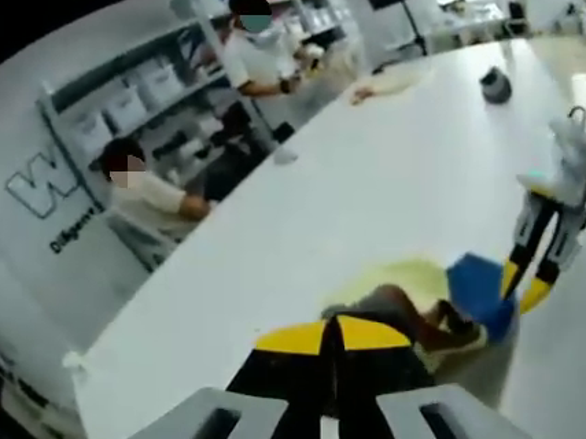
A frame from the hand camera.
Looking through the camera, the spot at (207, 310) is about 63.4cm away.
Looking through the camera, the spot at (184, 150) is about 241.3cm away.
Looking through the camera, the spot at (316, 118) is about 150.7cm away.
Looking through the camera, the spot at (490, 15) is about 229.5cm away.
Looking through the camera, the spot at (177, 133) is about 269.1cm away.
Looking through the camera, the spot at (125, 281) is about 230.1cm away.
